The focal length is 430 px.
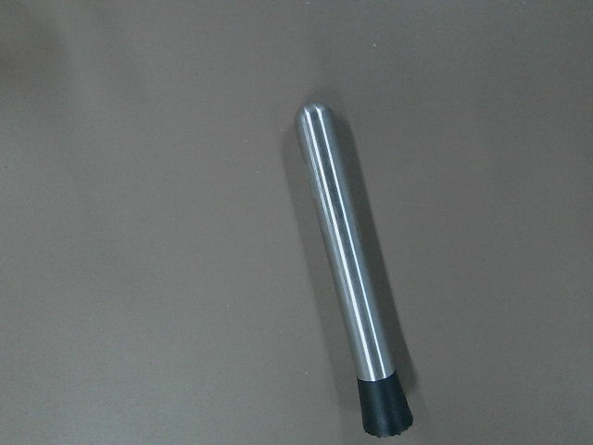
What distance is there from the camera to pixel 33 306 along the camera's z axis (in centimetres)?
27.3

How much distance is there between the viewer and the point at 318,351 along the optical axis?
0.285 meters

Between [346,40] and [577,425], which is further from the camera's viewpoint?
[577,425]

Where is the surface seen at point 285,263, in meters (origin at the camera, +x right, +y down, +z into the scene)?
(-0.007, 0.025, 0.280)

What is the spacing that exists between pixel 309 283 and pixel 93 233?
0.462 ft

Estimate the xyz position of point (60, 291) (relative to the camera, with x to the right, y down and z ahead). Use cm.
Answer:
(-15.0, 4.2, 27.3)

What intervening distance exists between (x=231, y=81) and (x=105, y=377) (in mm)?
207

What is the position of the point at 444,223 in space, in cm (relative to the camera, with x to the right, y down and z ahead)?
(9.7, -0.1, 28.5)

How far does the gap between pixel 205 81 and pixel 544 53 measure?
0.221 metres

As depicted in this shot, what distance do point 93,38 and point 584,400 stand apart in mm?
404

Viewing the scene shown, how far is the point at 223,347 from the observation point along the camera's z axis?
28.1cm

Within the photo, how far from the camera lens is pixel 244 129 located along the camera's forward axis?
0.897 feet

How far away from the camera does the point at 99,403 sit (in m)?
0.279

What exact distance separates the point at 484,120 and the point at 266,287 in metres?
0.179

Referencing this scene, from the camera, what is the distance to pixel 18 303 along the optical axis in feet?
0.894

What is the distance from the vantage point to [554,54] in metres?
0.282

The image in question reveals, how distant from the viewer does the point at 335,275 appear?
26.9 centimetres

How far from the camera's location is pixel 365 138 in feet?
0.914

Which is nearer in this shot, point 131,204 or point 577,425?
point 131,204

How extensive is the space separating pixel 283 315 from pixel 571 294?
0.197 m

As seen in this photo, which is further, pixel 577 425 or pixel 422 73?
pixel 577 425
